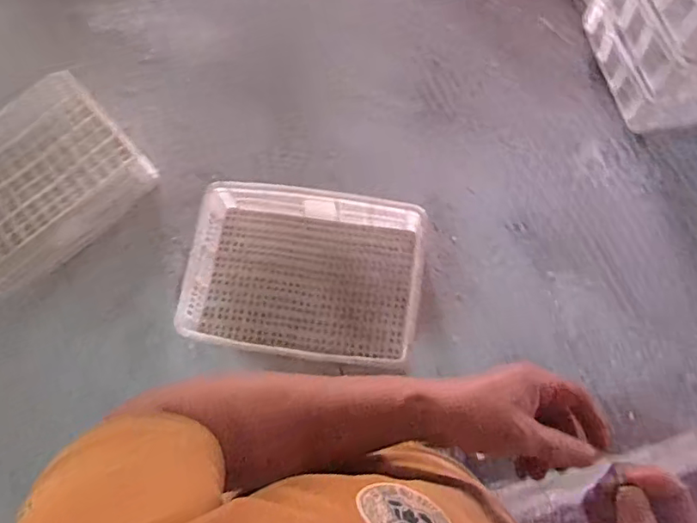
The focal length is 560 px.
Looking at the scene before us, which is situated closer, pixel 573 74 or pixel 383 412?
pixel 383 412

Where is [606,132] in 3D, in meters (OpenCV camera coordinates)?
(0.727, -0.364, 1.562)

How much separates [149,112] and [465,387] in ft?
5.023

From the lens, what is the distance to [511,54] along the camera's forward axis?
1.736 metres

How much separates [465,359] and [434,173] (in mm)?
512

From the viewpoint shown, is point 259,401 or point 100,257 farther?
point 100,257

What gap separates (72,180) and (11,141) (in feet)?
0.602

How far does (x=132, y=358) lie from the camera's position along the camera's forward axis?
59.85 inches

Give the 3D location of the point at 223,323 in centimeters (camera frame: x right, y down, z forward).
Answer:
(-32.3, 15.8, 144.5)

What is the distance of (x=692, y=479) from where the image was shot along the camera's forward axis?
4.104ft

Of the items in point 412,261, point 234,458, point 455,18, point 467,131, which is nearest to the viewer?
point 234,458

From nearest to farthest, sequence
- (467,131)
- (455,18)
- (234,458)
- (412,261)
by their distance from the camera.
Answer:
(234,458) < (412,261) < (467,131) < (455,18)

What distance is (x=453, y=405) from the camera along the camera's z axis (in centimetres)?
40.1

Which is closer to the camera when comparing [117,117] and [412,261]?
[412,261]

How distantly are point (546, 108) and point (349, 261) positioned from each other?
28.98 inches

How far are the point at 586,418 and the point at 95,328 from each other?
137.6 centimetres

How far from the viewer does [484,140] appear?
1.584 meters

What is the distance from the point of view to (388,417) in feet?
1.319

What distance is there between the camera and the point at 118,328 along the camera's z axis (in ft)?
4.950

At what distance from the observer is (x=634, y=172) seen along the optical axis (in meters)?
1.537

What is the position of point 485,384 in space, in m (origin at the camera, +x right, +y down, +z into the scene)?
(0.099, 0.089, 0.403)

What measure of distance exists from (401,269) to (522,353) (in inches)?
14.62

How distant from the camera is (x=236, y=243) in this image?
1.502 m
